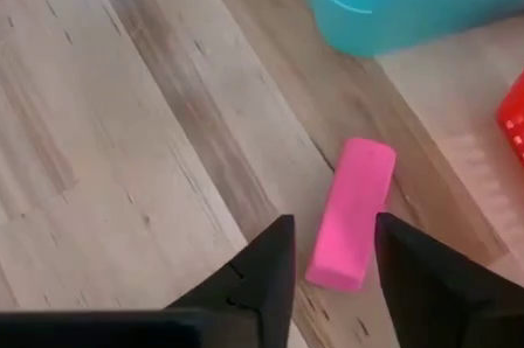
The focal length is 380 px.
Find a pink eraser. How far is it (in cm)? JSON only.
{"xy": [352, 211], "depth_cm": 14.2}
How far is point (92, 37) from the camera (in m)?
0.170
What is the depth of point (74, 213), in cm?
15.4
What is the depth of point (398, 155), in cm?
16.0
